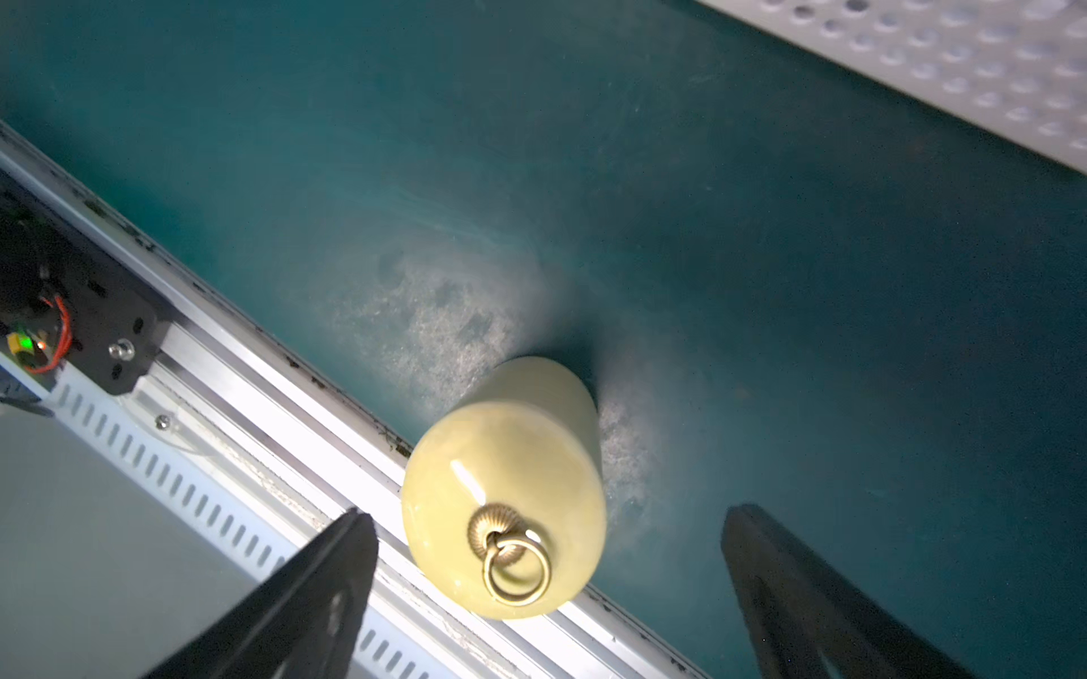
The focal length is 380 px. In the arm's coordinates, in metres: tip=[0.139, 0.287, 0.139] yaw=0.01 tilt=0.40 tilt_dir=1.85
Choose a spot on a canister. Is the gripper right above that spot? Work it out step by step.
Canister: pixel (505, 471)
Spot straight below the gripper: (557, 468)
Error right in the image ≈ -0.018 m
Error up in the image ≈ -0.001 m
Image right, in the arm's axes = (cos(yaw), sin(yaw)) = (cos(0.01), sin(0.01)) = (1.000, 0.010)
Image up, in the arm's axes = (-sin(yaw), cos(yaw)) = (-0.010, 1.000)
Move = error right * image right + error up * image up = -0.018 * (1.000, 0.010) + (-0.001) * (-0.010, 1.000) = (-0.018, -0.001) m
New position = tip + move = (0.139, 0.287) + (-0.018, -0.001) = (0.121, 0.286) m
Distance to move = sqrt((-0.018)^2 + (-0.001)^2) = 0.018 m
Lined up (within 0.02 m)? 0.018 < 0.02, so yes
